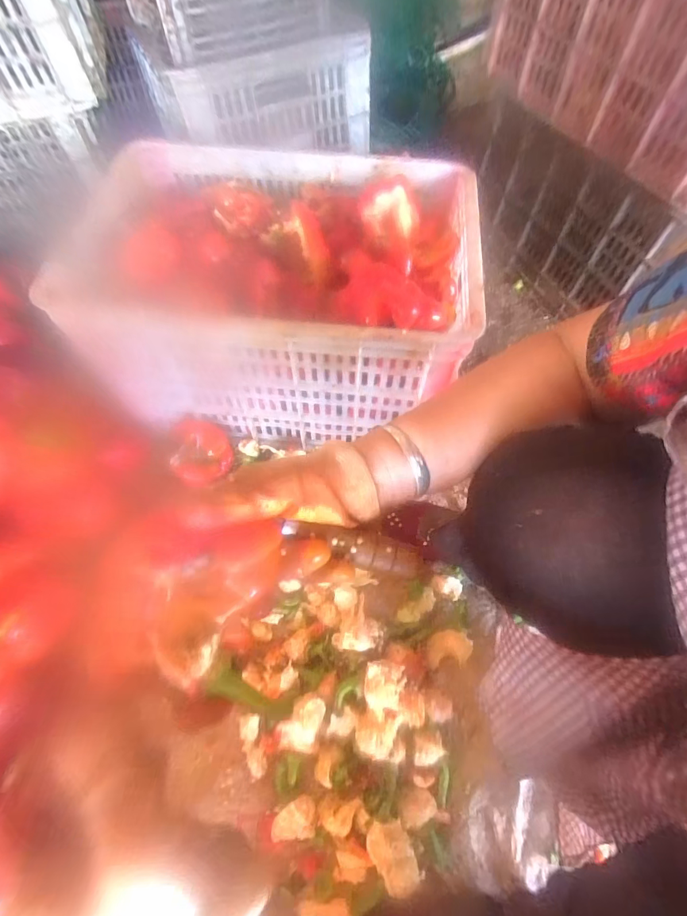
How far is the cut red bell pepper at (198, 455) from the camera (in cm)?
66.1
